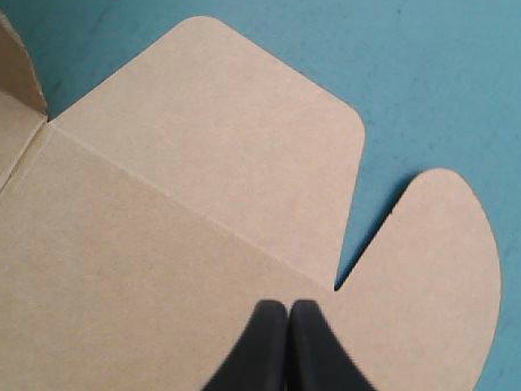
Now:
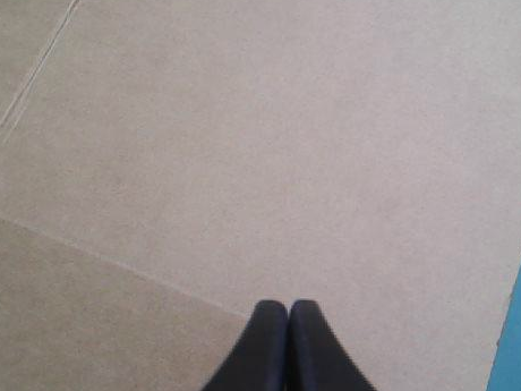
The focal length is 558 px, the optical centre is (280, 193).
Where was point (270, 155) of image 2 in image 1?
out of view
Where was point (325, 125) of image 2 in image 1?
out of view
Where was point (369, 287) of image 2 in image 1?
out of view
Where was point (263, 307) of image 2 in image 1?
on the gripper
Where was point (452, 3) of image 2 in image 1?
out of view
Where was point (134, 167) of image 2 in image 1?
out of view
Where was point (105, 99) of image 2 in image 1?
out of view
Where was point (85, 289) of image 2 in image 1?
out of view
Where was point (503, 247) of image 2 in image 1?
out of view
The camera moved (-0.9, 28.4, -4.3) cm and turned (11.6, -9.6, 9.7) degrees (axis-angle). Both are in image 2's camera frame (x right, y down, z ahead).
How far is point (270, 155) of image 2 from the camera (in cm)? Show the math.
Match in image 1: out of view, so can't triangulate
Depth by eye ≈ 29.8 cm
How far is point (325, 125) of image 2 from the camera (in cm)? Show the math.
Match in image 1: out of view, so can't triangulate
Depth by eye ≈ 30.3 cm
